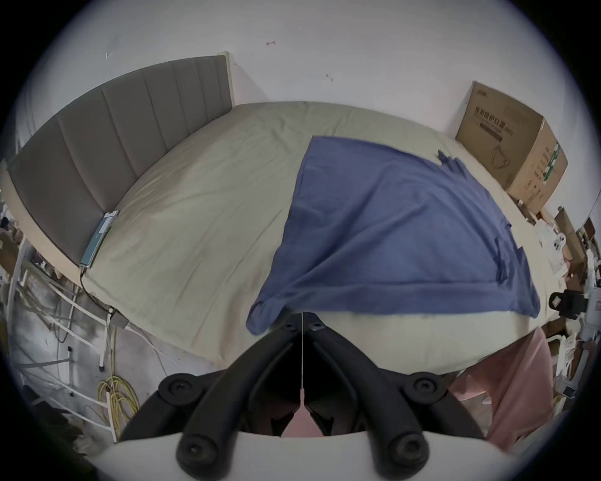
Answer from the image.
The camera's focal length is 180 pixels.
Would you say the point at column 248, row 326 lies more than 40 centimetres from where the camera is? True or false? false
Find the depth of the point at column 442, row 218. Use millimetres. 269
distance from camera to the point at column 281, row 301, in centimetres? 17.9
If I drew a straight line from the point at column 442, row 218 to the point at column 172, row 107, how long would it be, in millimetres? 873
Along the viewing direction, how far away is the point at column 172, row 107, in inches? 16.3
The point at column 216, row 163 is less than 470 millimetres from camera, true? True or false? true
